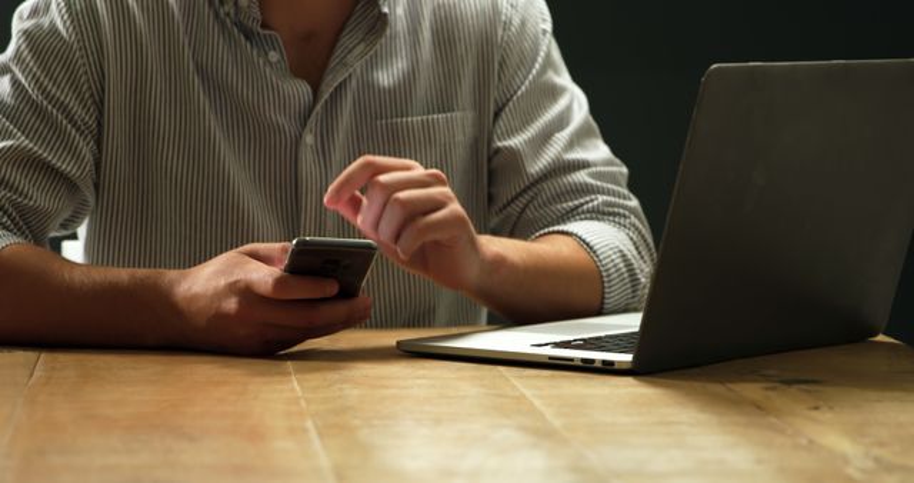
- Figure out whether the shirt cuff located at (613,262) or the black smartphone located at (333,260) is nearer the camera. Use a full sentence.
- When the black smartphone located at (333,260) and the shirt cuff located at (613,262) are compared by distance to the camera, the closer is the black smartphone.
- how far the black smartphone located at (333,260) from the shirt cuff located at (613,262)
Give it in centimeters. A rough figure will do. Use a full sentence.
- The estimated distance from the shirt cuff located at (613,262) to the black smartphone located at (333,260) is 46 cm.
